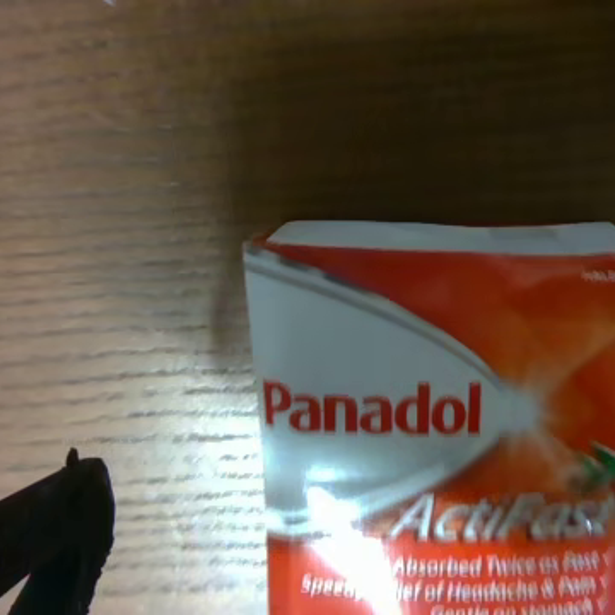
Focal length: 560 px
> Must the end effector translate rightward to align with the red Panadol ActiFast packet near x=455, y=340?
Yes.
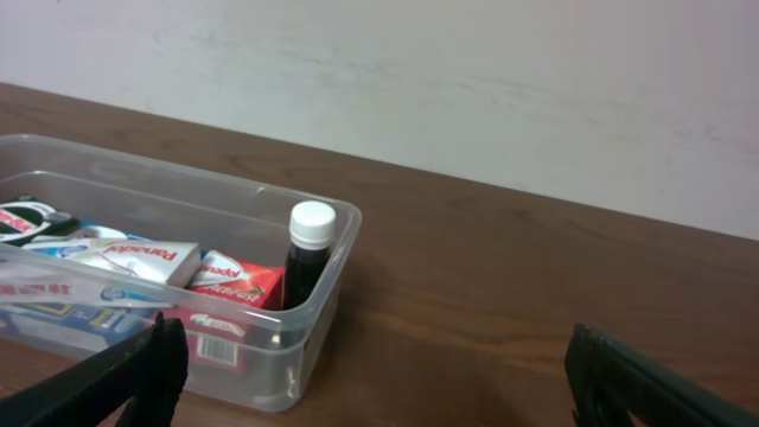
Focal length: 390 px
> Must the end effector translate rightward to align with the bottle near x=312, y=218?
No.
